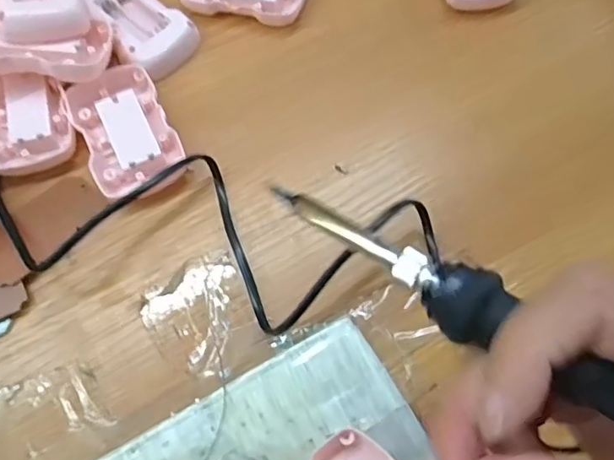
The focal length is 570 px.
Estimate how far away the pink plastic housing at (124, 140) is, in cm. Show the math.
Edge pixels: (99, 75), (147, 180)
Actual size ≈ 7.2 cm
Apparent size = √((147 - 99)² + (180 - 75)²) = 115 px
Depth = focal length × actual size / apparent size = 570 × 7.2 / 115 = 35.7 cm
